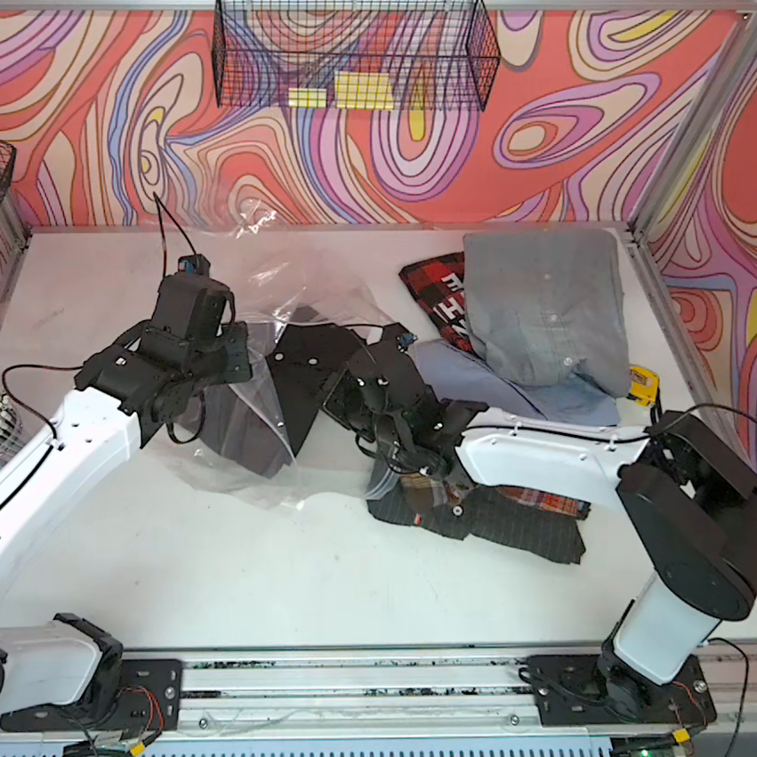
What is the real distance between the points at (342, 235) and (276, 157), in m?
0.205
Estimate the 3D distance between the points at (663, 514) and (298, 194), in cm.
86.8
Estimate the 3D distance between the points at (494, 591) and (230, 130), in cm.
81.0
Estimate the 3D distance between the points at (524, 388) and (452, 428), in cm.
31.4
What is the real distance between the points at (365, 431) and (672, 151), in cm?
79.3
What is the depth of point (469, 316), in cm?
101.4
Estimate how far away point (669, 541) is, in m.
0.463
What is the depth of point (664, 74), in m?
1.038
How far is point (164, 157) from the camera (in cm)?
115.4
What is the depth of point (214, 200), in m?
1.221
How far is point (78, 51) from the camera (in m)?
1.001
